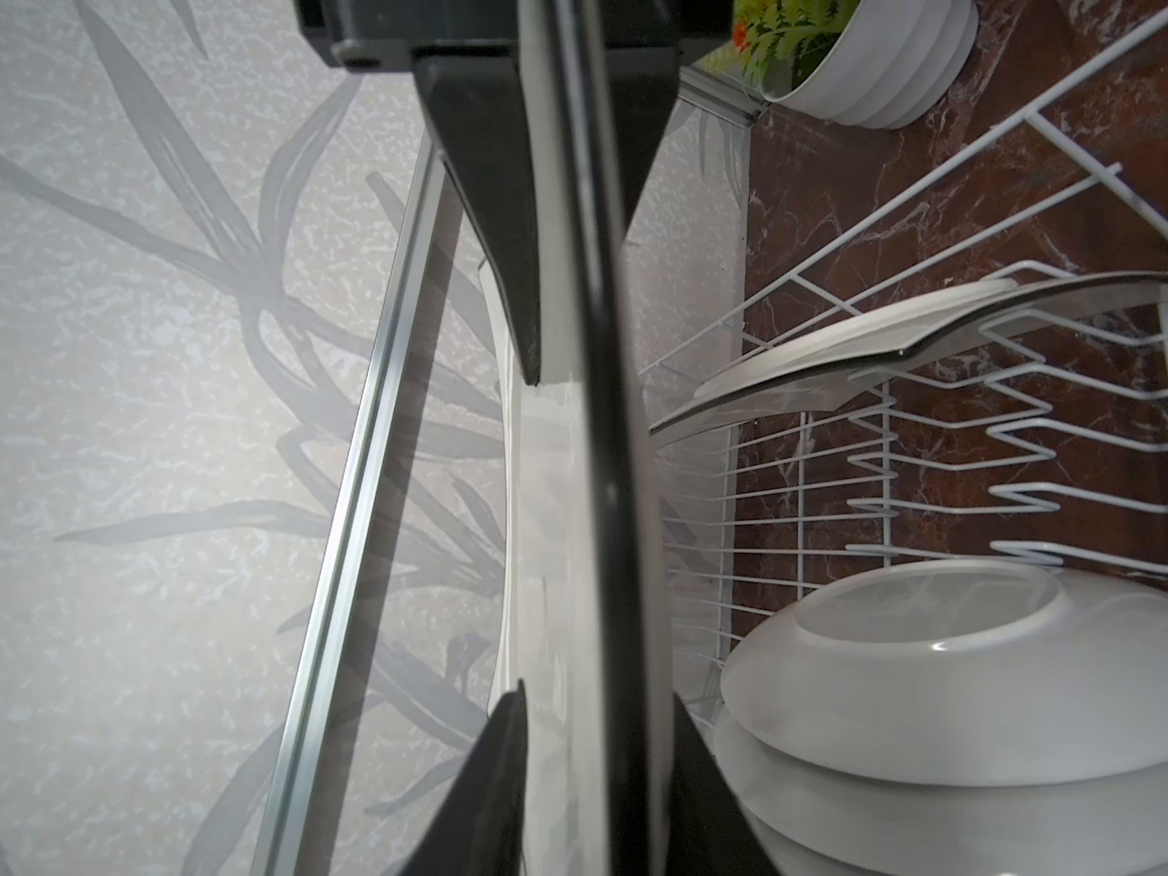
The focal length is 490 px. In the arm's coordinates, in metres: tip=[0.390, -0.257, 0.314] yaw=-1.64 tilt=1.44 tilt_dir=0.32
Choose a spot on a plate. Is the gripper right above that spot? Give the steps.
Plate: at (944, 670)
Where the gripper would land: (1140, 763)
Gap right in the picture ≈ -0.034 m
Gap up in the picture ≈ 0.032 m
Picture right, in the arm's axes = (cos(yaw), sin(yaw)) = (cos(-1.64), sin(-1.64)) = (-0.069, -0.998)
Picture up, in the arm's axes = (-sin(yaw), cos(yaw)) = (0.998, -0.069)
Move = gap right × picture right + gap up × picture up = -0.034 × (-0.069, -0.998) + 0.032 × (0.998, -0.069) = (0.034, 0.032) m
Target = tip + move = (0.390, -0.257) + (0.034, 0.032) = (0.424, -0.225) m
Distance to move = √(0.034² + 0.032²) = 0.047 m
Lined up (within 0.02 m)? 0.047 ≥ 0.02, so no
